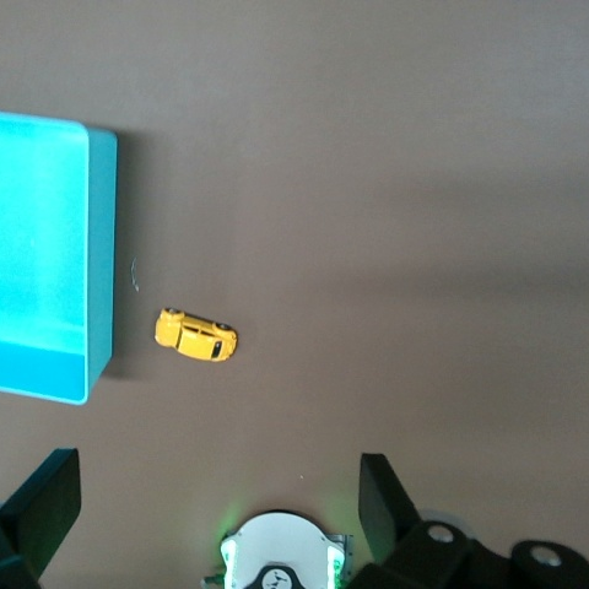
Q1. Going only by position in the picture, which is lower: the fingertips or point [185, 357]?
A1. The fingertips.

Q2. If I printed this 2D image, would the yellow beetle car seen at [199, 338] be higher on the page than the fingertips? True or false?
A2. True.

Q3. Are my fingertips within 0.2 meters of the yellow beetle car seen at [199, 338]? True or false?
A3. False.

